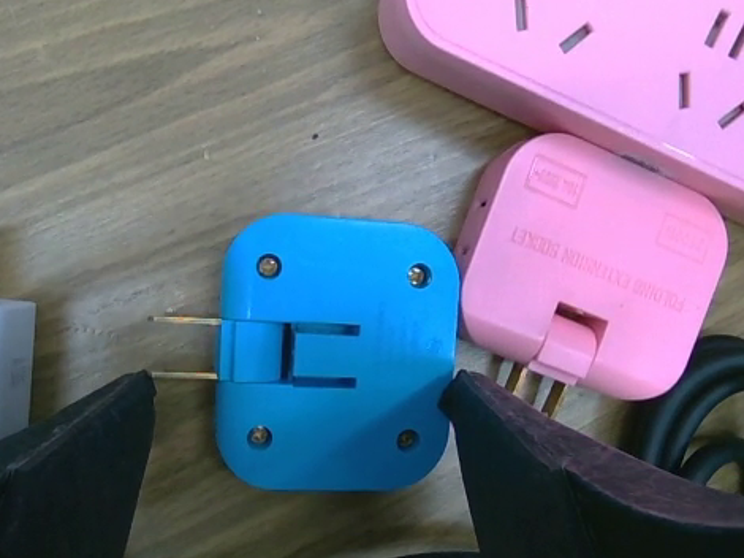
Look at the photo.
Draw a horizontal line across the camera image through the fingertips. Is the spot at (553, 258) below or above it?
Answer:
above
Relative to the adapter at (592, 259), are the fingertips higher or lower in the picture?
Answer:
lower
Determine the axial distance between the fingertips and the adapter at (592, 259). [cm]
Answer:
2.5 cm
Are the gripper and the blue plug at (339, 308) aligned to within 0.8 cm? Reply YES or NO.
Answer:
NO
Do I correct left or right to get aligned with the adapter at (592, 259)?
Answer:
right
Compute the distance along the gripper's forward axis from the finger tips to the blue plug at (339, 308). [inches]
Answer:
0.4 in
